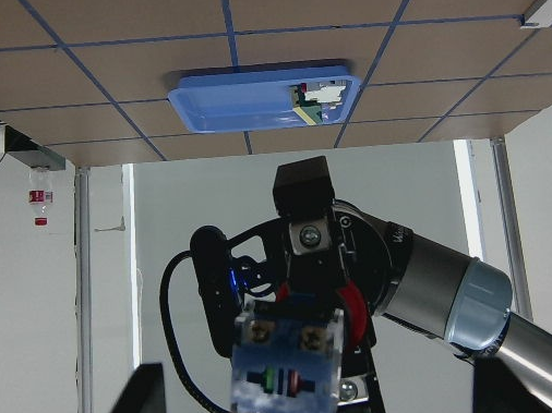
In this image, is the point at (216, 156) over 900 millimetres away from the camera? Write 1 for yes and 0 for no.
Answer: 1
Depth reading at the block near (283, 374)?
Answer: 142 millimetres
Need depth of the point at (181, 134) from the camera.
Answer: 1185 millimetres
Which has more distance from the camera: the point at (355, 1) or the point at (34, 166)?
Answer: the point at (34, 166)
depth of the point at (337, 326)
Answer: 142 millimetres
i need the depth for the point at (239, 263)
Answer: 343 millimetres
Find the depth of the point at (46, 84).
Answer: 843 millimetres
